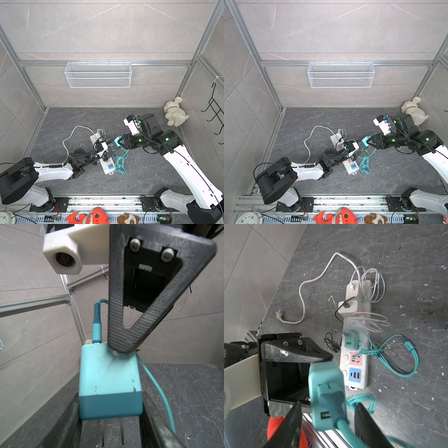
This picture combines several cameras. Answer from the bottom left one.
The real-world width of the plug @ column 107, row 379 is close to 3.9 cm.
